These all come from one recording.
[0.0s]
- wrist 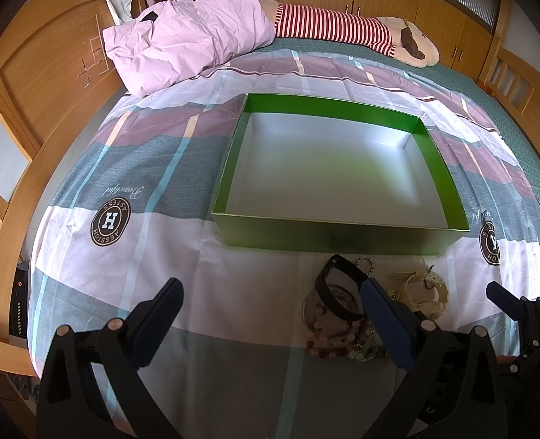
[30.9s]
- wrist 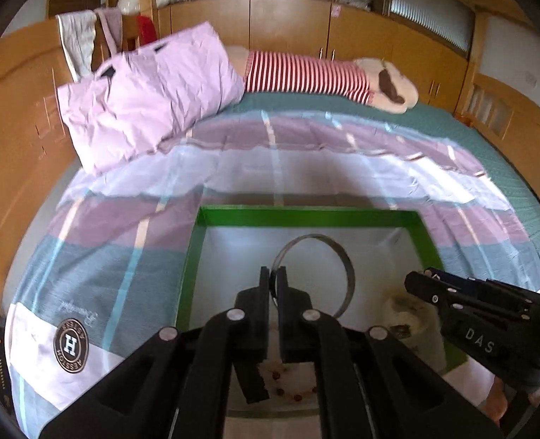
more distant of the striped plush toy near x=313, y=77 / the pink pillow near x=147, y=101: the striped plush toy
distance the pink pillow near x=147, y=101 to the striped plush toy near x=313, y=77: 62.7 cm
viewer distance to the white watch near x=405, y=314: 17.9 cm
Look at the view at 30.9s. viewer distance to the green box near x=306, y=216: 23.8 cm
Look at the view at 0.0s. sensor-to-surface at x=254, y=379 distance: 17.0 cm
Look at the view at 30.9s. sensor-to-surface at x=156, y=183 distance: 36.1 cm
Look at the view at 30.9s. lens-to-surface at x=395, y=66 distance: 82.5 cm
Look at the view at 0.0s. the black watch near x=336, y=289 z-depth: 21.3 cm
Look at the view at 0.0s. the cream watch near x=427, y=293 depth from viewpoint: 20.2 cm
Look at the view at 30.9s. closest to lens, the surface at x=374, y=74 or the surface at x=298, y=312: the surface at x=298, y=312
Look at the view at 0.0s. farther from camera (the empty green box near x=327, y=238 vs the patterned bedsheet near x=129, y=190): the patterned bedsheet
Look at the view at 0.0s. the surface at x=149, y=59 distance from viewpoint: 38.4 cm
